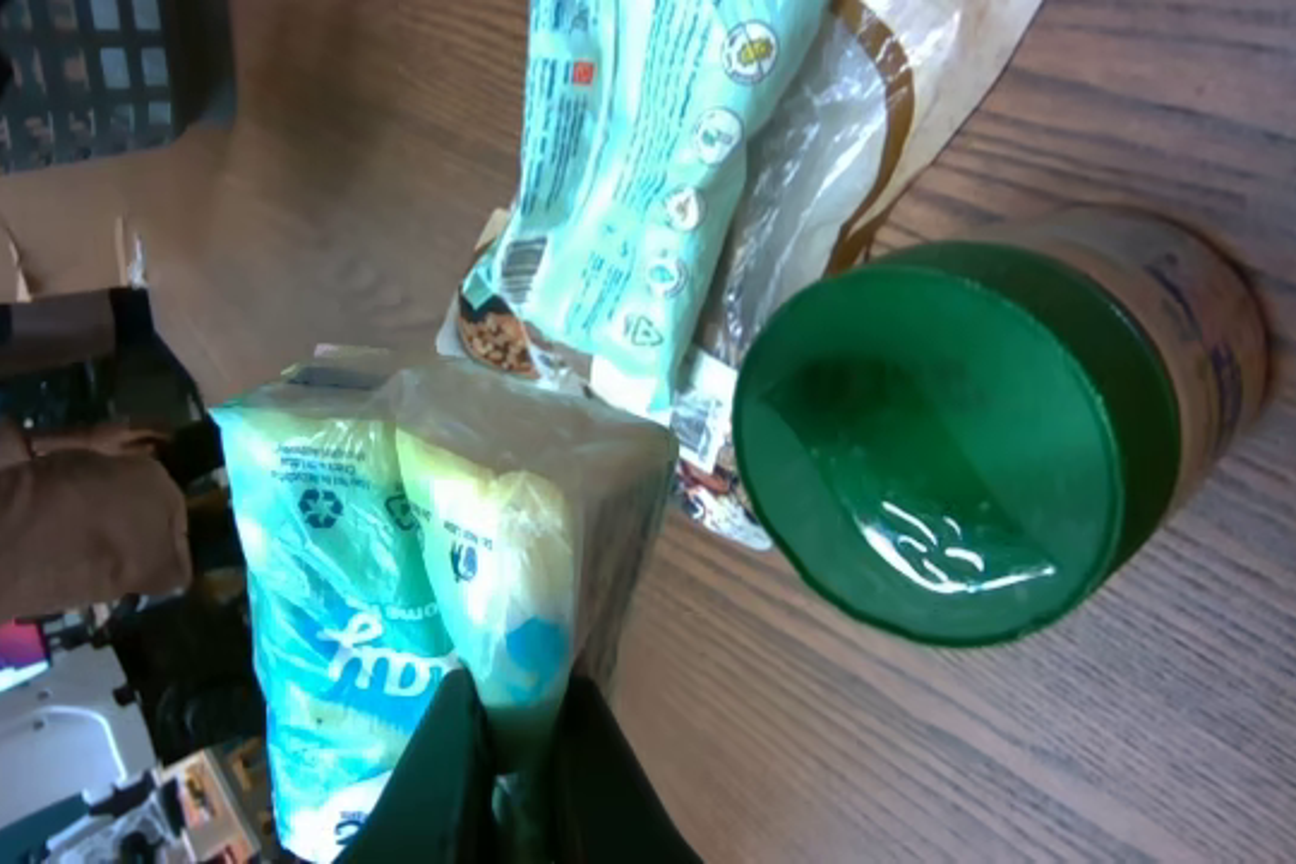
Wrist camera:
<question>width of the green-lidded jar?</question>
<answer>The width of the green-lidded jar is 57 mm.</answer>
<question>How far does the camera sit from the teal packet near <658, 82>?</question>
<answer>The teal packet near <658, 82> appears at a camera distance of 190 mm.</answer>
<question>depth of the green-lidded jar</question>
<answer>The image puts the green-lidded jar at a depth of 111 mm.</answer>
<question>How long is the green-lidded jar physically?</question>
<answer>The actual length of the green-lidded jar is close to 98 mm.</answer>
